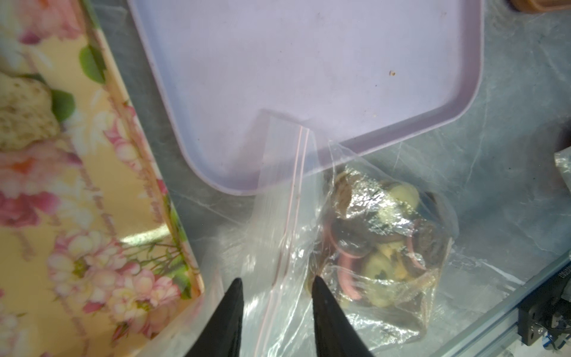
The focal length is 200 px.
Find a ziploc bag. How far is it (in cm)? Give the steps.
Position in the image: (342, 223)
Edge pixels: (246, 234), (440, 275)
Size in pixels = √((440 - 246)² + (275 - 234)²) = 198 px
True size ≈ 14.9 cm
Distance from the camera = focal length × true size / size in pixels = 200 × 14.9 / 198 = 15.1 cm
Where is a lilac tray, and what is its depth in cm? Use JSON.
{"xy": [365, 70], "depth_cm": 13.5}
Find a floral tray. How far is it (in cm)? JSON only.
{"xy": [100, 278], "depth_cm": 10.8}
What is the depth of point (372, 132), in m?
0.14
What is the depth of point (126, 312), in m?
0.12
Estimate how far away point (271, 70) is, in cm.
11.7
